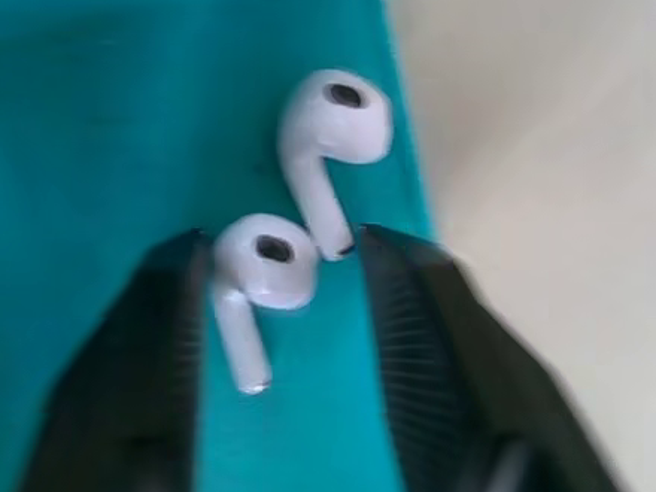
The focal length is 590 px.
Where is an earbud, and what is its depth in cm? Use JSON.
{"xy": [337, 117], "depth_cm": 9.3}
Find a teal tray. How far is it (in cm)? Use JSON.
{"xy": [188, 35], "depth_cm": 9.8}
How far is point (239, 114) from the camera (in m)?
0.101
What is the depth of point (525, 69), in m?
0.108
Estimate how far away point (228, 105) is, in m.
0.101
